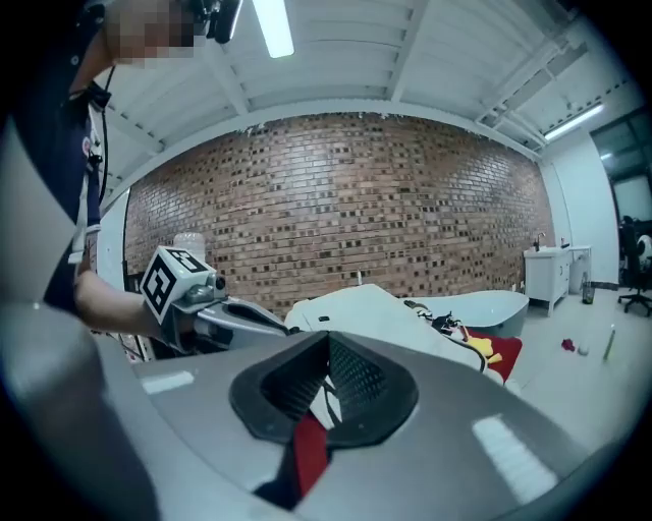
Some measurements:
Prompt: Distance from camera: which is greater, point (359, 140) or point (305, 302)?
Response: point (359, 140)

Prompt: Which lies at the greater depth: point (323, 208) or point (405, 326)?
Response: point (323, 208)

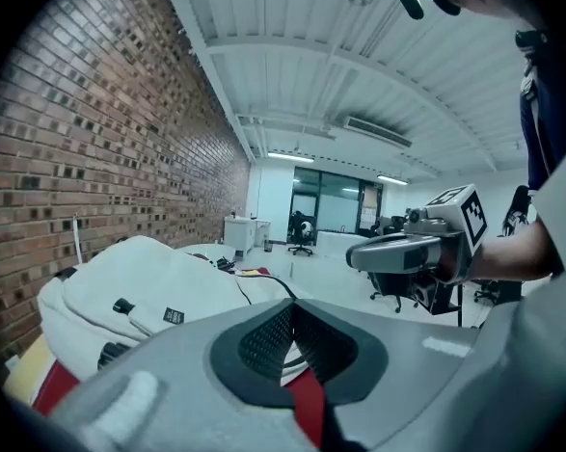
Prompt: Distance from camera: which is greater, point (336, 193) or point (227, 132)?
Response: point (336, 193)

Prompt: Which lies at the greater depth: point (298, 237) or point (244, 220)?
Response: point (298, 237)

